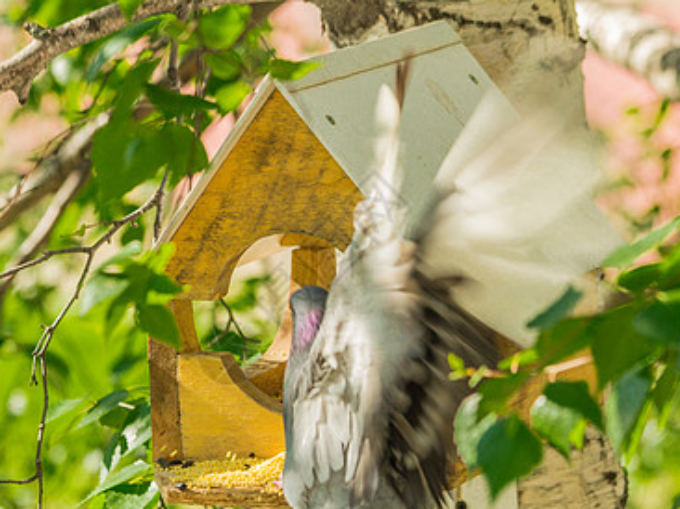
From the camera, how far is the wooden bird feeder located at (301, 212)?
about 110.4 cm

